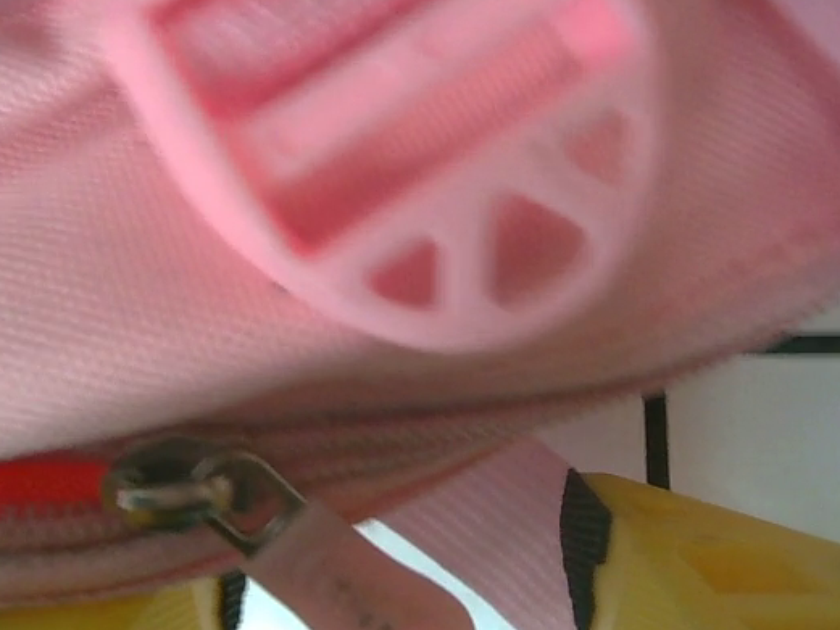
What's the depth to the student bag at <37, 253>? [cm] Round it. 7 centimetres
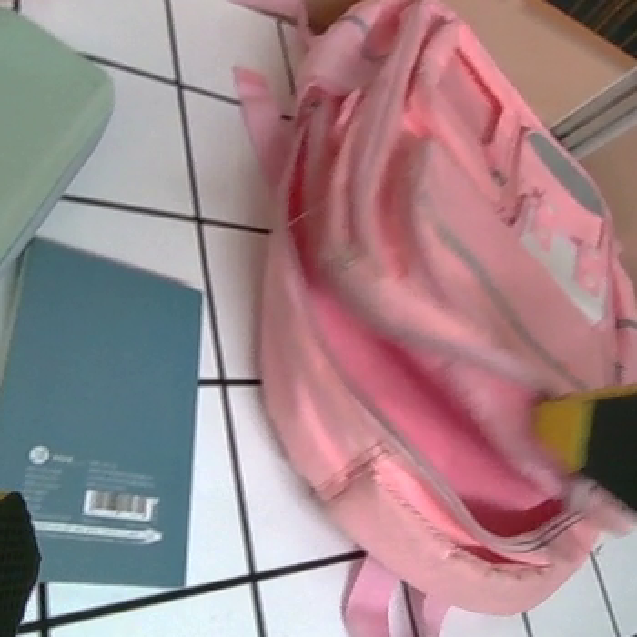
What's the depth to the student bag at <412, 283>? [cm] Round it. 40 centimetres
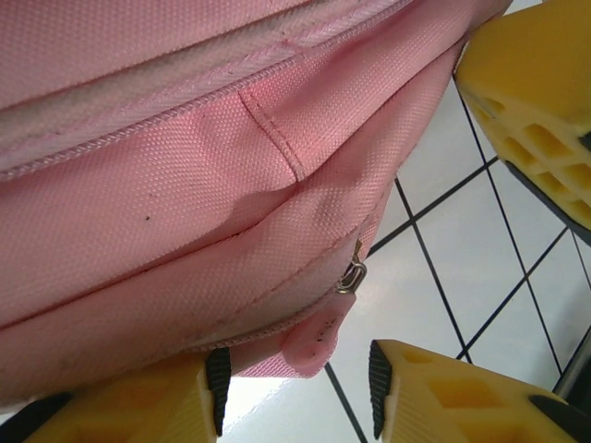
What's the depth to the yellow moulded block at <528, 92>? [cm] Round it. 8 centimetres
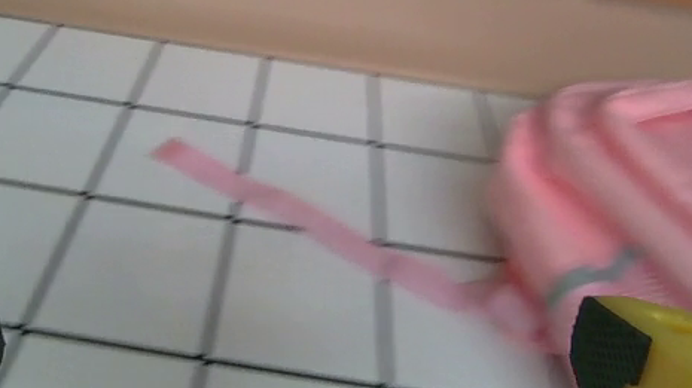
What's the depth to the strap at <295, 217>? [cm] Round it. 40 centimetres
